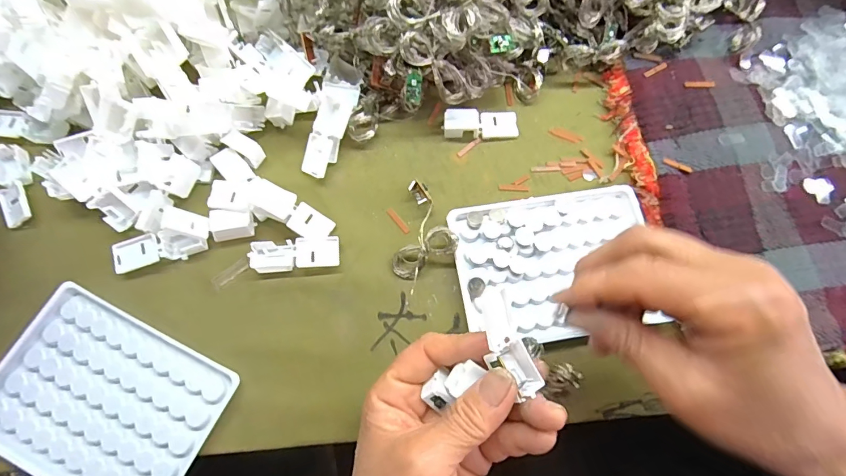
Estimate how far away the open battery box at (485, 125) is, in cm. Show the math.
Opposite edges: (443, 122), (517, 124)
Physical size ≈ 5.4 cm
Size in the image = √((517 - 443)² + (124 - 122)²) = 74 px
Focal length ≈ 430 px
Depth = focal length · physical size / size in the image = 430 · 5.4 / 74 = 31.4 cm
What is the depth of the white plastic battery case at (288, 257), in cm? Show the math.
Opposite edges: (247, 259), (339, 250)
Physical size ≈ 5.9 cm
Size in the image = √((339 - 247)² + (259 - 250)²) = 92 px
Depth = focal length · physical size / size in the image = 430 · 5.9 / 92 = 27.6 cm
